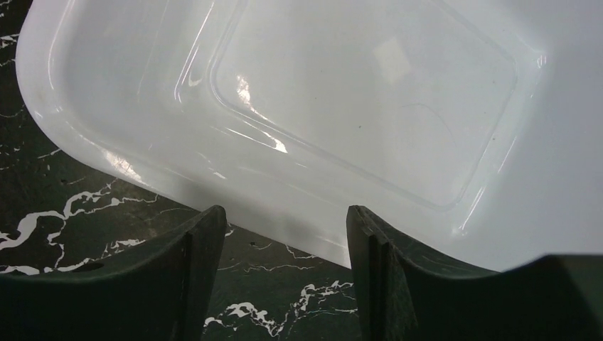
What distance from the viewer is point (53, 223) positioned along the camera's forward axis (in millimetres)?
263

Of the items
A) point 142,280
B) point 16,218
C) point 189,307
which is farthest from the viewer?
point 16,218

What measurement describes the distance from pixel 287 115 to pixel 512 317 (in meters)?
0.269

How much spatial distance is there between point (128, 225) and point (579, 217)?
1.741 ft

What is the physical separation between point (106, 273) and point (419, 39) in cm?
34.3

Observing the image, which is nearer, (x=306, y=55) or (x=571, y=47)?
(x=306, y=55)

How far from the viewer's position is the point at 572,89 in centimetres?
36.6

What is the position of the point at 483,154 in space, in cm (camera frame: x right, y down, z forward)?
(21.4, -2.3, 36.1)

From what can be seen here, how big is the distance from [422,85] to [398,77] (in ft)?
0.099

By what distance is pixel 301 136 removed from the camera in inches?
11.95

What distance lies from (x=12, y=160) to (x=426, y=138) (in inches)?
15.16

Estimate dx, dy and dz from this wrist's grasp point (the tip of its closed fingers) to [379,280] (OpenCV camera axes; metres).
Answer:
(0.031, 0.015, -0.057)

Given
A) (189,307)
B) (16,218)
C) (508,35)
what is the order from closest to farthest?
1. (189,307)
2. (16,218)
3. (508,35)

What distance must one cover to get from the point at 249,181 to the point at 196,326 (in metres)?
0.196

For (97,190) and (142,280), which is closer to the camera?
(142,280)

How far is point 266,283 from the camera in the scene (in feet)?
1.052

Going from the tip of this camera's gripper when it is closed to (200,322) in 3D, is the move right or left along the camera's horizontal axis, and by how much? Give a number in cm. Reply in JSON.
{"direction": "left", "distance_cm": 2.9}

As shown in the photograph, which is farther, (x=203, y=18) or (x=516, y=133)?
(x=516, y=133)

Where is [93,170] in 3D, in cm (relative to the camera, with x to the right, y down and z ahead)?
(-18.0, -0.2, 26.5)

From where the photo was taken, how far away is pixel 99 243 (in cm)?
27.5

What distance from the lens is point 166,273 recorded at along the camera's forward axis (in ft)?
0.273

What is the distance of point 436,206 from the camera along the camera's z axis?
14.03 inches

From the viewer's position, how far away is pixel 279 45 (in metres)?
0.284

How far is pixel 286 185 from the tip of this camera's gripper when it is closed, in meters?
0.159

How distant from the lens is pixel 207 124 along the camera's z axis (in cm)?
28.1

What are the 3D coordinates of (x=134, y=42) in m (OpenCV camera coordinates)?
(-0.141, -0.110, 0.257)

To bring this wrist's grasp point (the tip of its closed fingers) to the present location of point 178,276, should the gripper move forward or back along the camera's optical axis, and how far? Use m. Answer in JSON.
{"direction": "back", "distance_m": 0.059}
